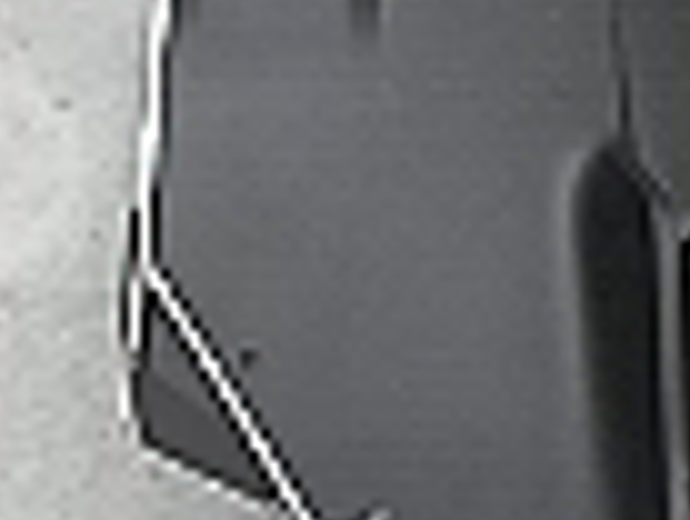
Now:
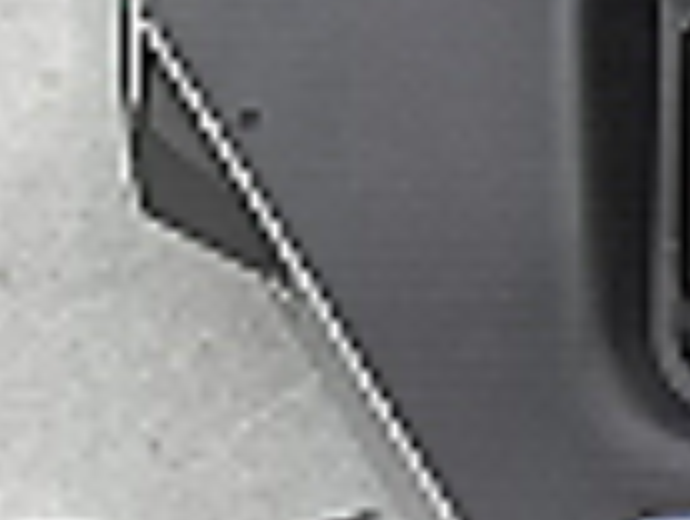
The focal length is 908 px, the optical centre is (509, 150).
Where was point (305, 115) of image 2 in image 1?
[307, 350]
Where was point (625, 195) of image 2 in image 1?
[632, 416]
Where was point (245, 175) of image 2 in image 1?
[244, 413]
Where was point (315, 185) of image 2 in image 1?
[317, 417]
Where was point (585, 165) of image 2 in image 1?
[590, 384]
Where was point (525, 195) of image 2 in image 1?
[531, 419]
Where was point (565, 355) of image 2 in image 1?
out of view
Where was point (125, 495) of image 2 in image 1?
out of view
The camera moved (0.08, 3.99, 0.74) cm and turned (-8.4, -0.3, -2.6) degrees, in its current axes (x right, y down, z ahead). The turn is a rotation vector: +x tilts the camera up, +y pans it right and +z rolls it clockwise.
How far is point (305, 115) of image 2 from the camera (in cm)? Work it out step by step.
Same point in image 1: (307, 350)
Lens distortion: small
Without the rotation = (307, 350) rotated by (8.4, 0.3, 2.6) degrees = (310, 205)
Disparity in y = 205 - 115 = 90 px
Pixels from centre = 205 - 150 = 55 px
Depth = (focal length * move down - pixels from centre * move ahead) / disparity = (908 * 3.99 - 55 * 0.74) / 90 = (3622.92 - 40.7) / 90 = 3582.22 / 90 = 39.8 cm
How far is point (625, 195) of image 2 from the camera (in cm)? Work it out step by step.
Same point in image 1: (632, 416)
Lens distortion: small
Without the rotation = (632, 416) rotated by (8.4, 0.3, 2.6) degrees = (624, 282)
Disparity in y = 282 - 195 = 87 px
Pixels from centre = 282 - 150 = 132 px
Depth = (focal length * move down - pixels from centre * move ahead) / disparity = (908 * 3.99 - 132 * 0.74) / 87 = (3622.92 - 97.68) / 87 = 3525.24 / 87 = 40.5 cm
